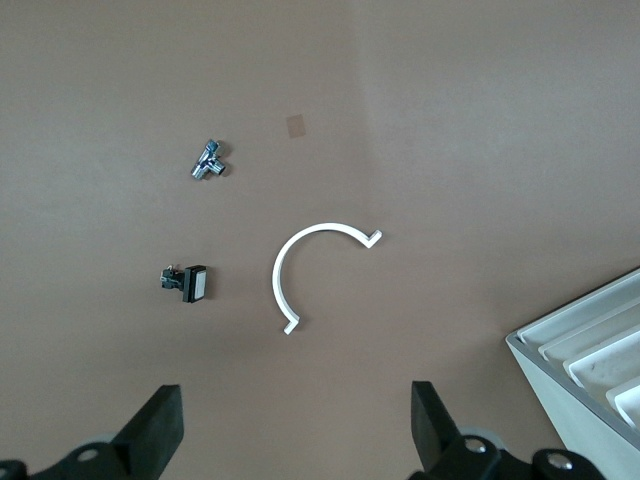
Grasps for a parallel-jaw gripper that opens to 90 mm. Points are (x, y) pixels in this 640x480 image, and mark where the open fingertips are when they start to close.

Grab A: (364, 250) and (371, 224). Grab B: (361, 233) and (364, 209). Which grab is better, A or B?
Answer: A

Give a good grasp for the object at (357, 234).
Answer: [[354, 248], [359, 220]]

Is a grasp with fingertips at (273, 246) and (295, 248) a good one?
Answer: No

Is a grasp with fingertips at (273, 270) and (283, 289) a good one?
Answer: No

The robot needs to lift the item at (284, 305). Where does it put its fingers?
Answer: [[267, 278], [289, 280]]

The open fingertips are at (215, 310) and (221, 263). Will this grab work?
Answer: No

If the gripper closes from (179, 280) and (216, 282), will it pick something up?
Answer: Yes

